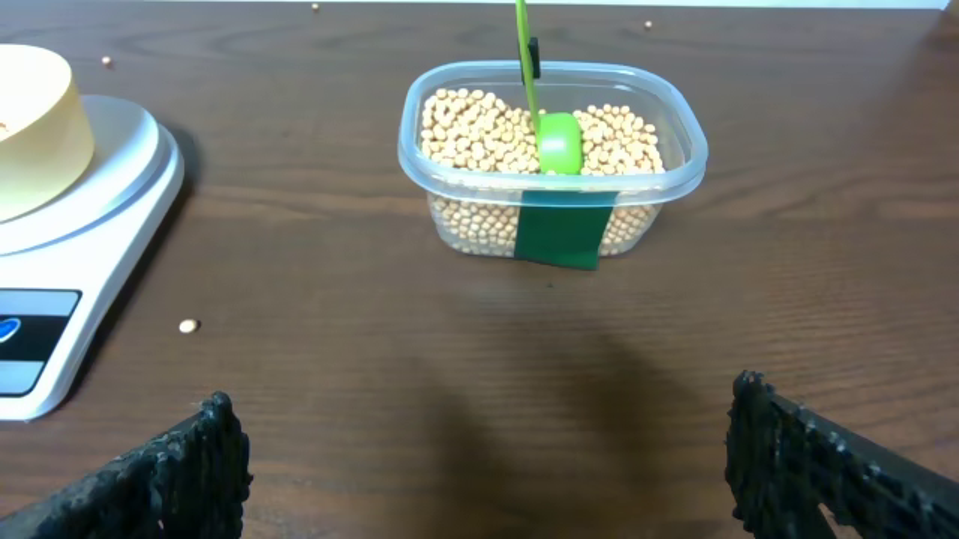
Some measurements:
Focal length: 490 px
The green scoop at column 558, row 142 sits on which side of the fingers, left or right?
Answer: right
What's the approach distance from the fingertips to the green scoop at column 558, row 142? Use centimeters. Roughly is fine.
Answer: 21 cm
